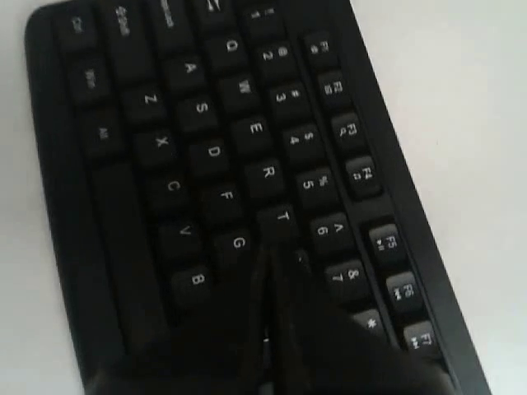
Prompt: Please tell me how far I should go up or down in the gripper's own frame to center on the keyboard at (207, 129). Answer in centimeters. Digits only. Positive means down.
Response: -3.7

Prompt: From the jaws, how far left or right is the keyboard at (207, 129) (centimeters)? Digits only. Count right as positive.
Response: -2.3

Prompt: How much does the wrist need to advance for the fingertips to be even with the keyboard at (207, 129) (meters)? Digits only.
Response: 0.058

